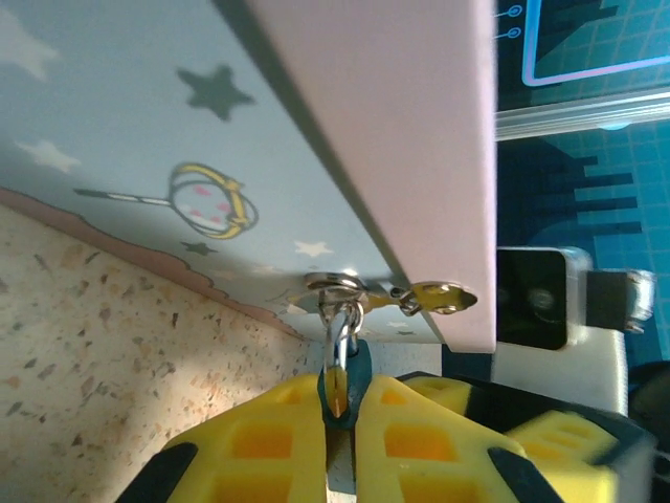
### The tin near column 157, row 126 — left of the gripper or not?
Yes

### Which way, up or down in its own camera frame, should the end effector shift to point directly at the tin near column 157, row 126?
Up

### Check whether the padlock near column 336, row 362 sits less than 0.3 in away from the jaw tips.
No

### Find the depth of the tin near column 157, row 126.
~1.9 in

